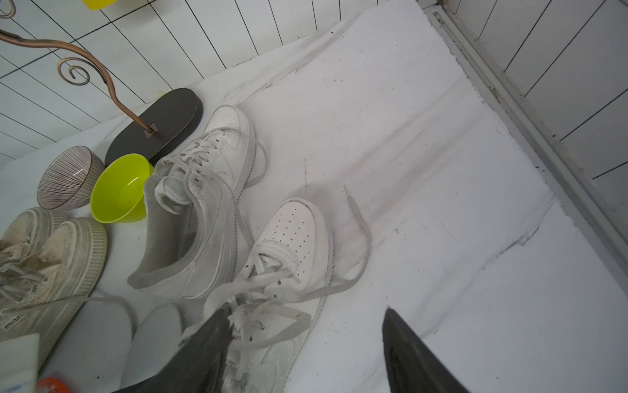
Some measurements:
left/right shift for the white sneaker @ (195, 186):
0.127 m left
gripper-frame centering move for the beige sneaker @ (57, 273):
0.369 m left and 0.152 m down
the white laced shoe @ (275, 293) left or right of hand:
left
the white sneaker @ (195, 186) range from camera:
0.250 m
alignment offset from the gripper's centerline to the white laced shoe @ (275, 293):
0.032 m left and 0.095 m down
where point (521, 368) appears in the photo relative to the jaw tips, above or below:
below
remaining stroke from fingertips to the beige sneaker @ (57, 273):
0.177 m
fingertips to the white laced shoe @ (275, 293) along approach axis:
0.097 m
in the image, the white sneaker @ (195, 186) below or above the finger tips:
above
